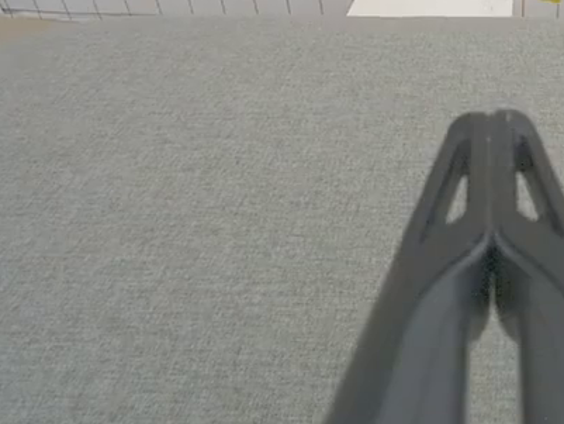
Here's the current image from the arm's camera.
Q1. dist the spot at pixel column 190, row 182 to the spot at pixel column 21, row 183? In mm, please. Format: JSON
A1. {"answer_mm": 81}

Q2. How far does the camera sit from the spot at pixel column 290, row 257? In mm, please. Format: JSON
A2. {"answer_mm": 284}

Q3. In this picture, how far from the camera is the spot at pixel column 145, row 386? In mm, please. Format: JSON
A3. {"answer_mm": 259}

Q4. In this image, which is closer: the spot at pixel column 55, row 357 or the spot at pixel column 450, row 72? Format: JSON
A4. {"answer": "spot at pixel column 55, row 357"}

